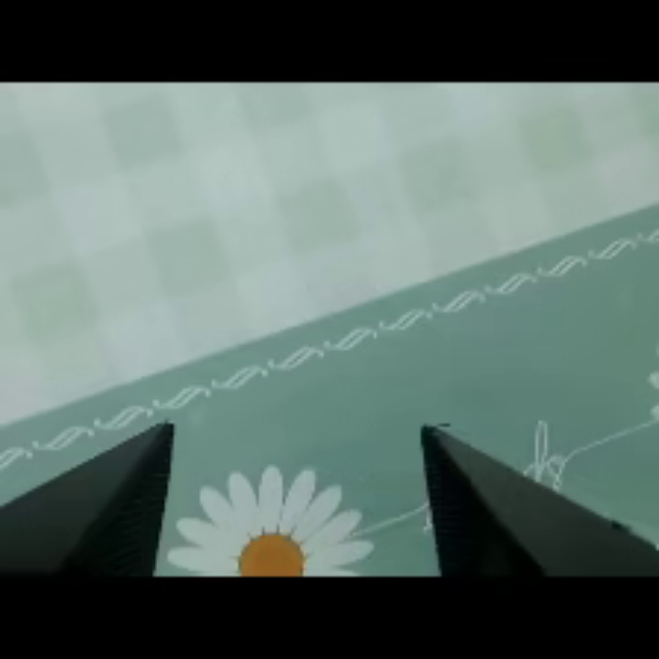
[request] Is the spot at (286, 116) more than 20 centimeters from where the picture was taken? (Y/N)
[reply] Y
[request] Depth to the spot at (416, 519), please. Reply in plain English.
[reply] Roughly 42.1 centimeters.
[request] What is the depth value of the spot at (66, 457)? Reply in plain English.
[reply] The camera is 39.5 centimeters from the spot at (66, 457).
